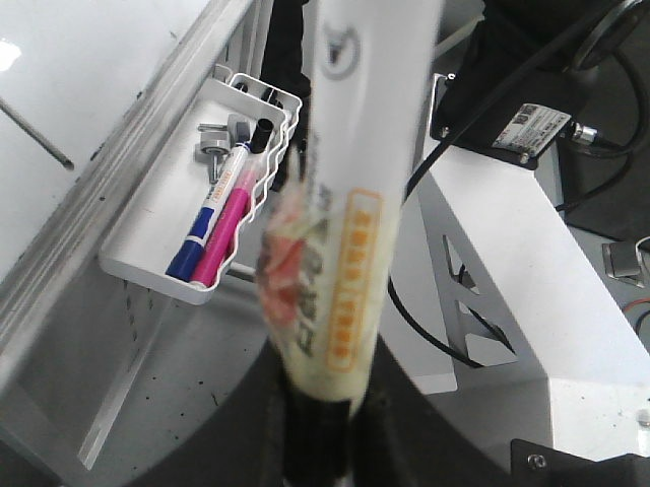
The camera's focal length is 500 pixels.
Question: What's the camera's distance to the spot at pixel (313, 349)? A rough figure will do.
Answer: Somewhere near 9 centimeters.

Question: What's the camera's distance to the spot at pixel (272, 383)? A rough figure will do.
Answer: Somewhere near 9 centimeters.

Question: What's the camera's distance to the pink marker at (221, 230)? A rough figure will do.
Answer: Somewhere near 37 centimeters.

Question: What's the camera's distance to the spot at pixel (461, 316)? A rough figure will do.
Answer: Somewhere near 46 centimeters.

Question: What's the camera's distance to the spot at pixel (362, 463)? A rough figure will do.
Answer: Somewhere near 9 centimeters.

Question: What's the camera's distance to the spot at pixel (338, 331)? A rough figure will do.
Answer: Somewhere near 8 centimeters.

